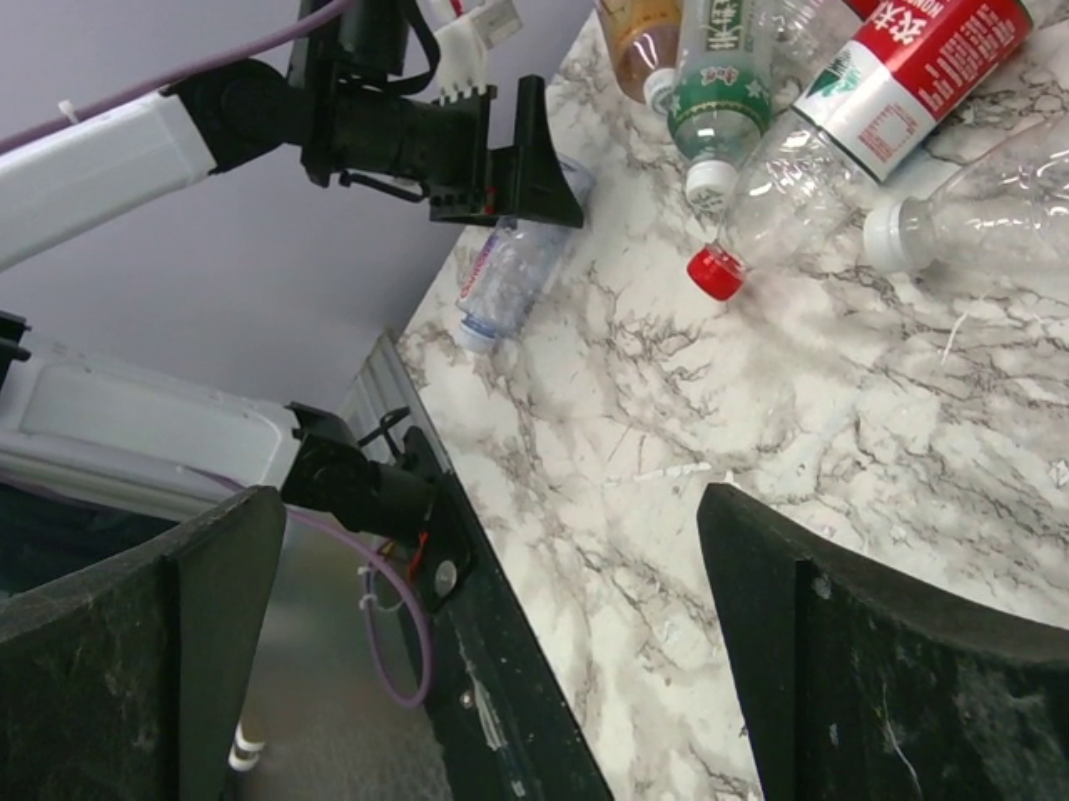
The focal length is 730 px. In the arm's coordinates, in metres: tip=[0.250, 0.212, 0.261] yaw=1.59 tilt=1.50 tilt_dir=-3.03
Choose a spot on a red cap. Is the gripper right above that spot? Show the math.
Red cap: at (714, 267)
Going straight down, the gripper lands at: (984, 666)
Error right in the image ≈ -0.054 m
Error up in the image ≈ 0.224 m
Image right, in the arm's axes = (cos(yaw), sin(yaw)) = (cos(1.59), sin(1.59)) = (-0.019, 1.000)
Image up, in the arm's axes = (-sin(yaw), cos(yaw)) = (-1.000, -0.019)
Move = error right · image right + error up · image up = -0.054 · (-0.019, 1.000) + 0.224 · (-1.000, -0.019) = (-0.223, -0.058) m
New position = tip + move = (0.250, 0.212) + (-0.223, -0.058) = (0.027, 0.154) m
Distance to move = √((-0.223)² + (-0.058)²) = 0.230 m
Lined up (within 0.02 m)? 0.230 ≥ 0.02, so no
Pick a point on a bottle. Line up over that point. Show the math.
Bottle: at (929, 45)
Going straight down, the gripper lands at: (984, 666)
Error right in the image ≈ 0.087 m, after correcting for the viewing angle (in raw pixels, the point is left of the landing spot)
Error up in the image ≈ 0.253 m
Image right, in the arm's axes = (cos(yaw), sin(yaw)) = (cos(1.59), sin(1.59)) = (-0.019, 1.000)
Image up, in the arm's axes = (-sin(yaw), cos(yaw)) = (-1.000, -0.019)
Move = error right · image right + error up · image up = 0.087 · (-0.019, 1.000) + 0.253 · (-1.000, -0.019) = (-0.255, 0.082) m
New position = tip + move = (0.250, 0.212) + (-0.255, 0.082) = (-0.005, 0.294) m
Distance to move = √((-0.255)² + 0.082²) = 0.268 m
Lined up before the move (within 0.02 m)? 0.268 ≥ 0.02, so no
